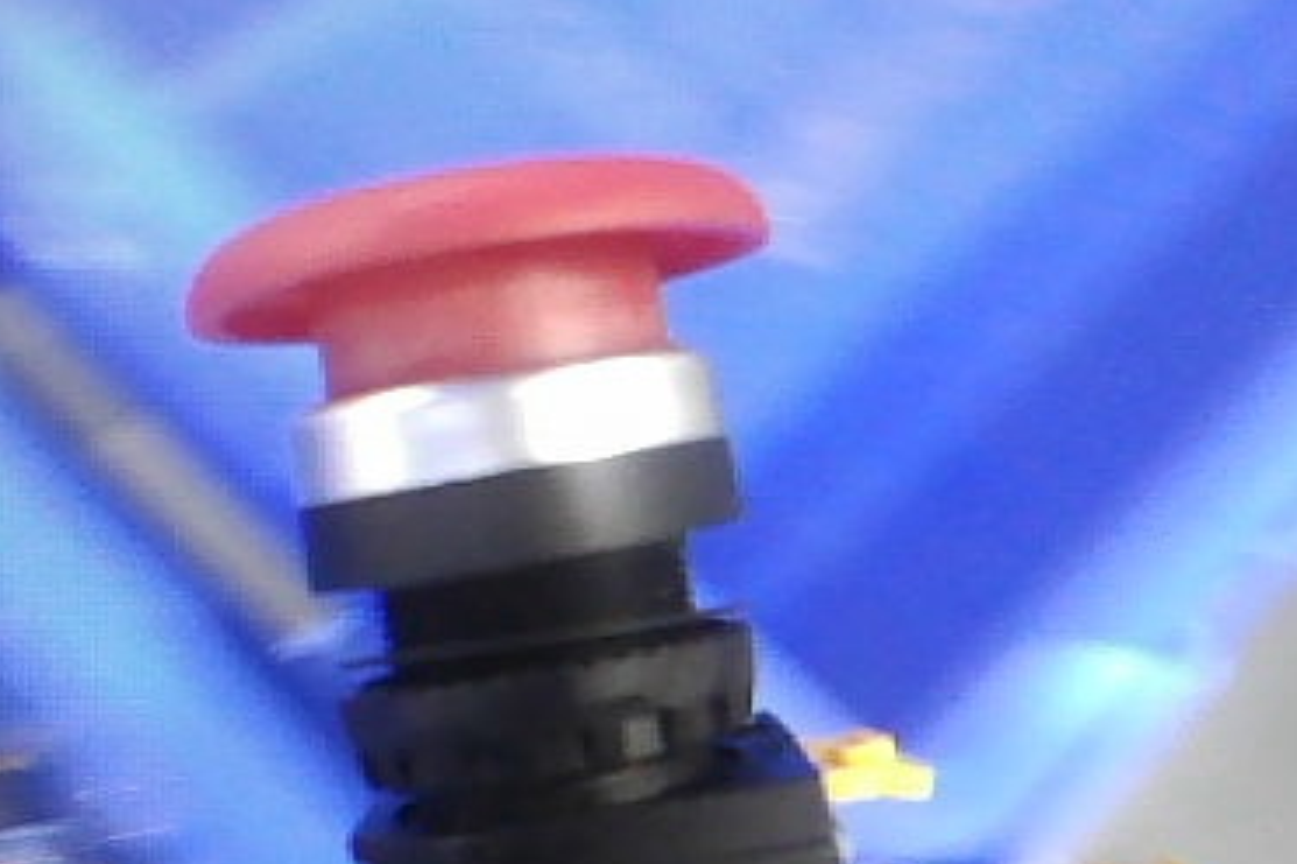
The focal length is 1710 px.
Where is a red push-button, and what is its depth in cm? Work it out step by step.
Position in the image: (494, 285)
Edges: (191, 316), (769, 230)
Apparent size = sqrt((769 - 191)^2 + (316 - 230)^2) = 584 px
Real size ≈ 3.8 cm
Depth = focal length * real size / apparent size = 1710 * 3.8 / 584 = 11.1 cm
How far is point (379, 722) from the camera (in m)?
0.111
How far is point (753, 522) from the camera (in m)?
0.424
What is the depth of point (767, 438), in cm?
43.3
